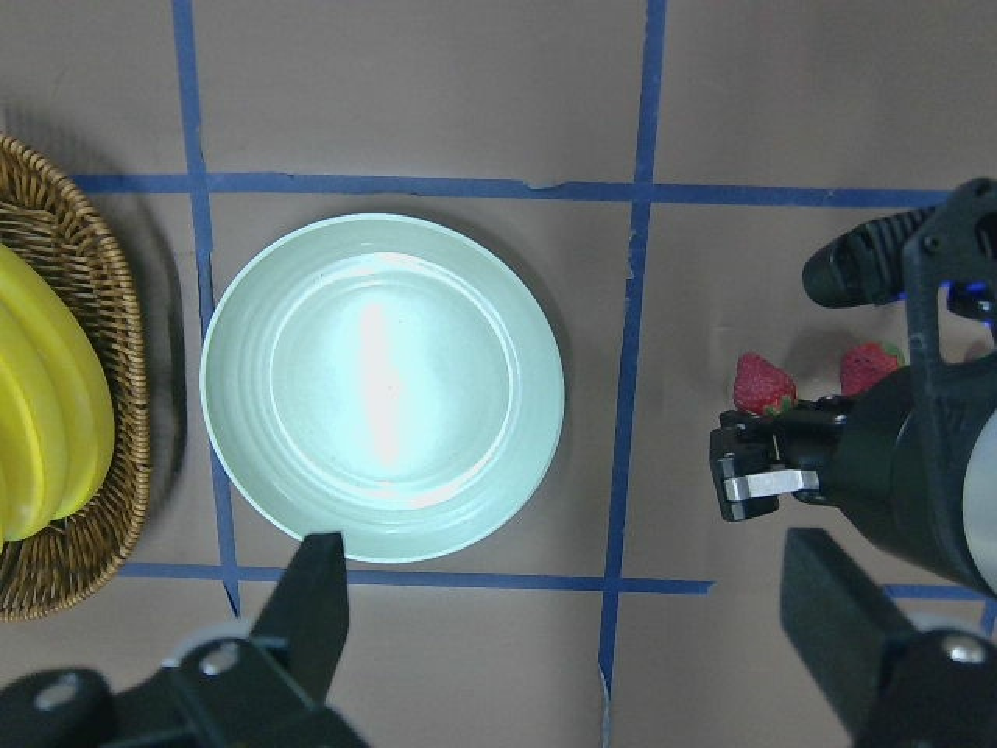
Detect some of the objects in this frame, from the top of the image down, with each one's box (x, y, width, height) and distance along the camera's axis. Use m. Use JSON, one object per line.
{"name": "brown wicker basket", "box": [0, 134, 150, 486], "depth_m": 0.379}
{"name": "light green plate", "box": [201, 213, 363, 350], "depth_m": 0.411}
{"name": "yellow banana", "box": [0, 245, 114, 274], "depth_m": 0.368}
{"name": "yellow banana", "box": [0, 304, 69, 237], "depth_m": 0.339}

